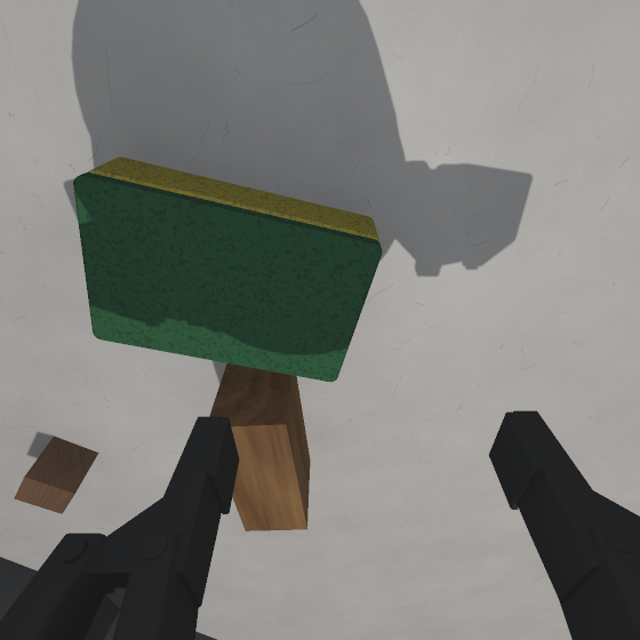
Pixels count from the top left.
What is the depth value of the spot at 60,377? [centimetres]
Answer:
19.1 cm
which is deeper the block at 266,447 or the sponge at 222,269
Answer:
the block
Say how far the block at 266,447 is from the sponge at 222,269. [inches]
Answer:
3.0 in
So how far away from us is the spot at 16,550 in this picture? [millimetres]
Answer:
297 mm
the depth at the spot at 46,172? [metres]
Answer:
0.134 m
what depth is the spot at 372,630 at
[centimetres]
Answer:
38.3 cm
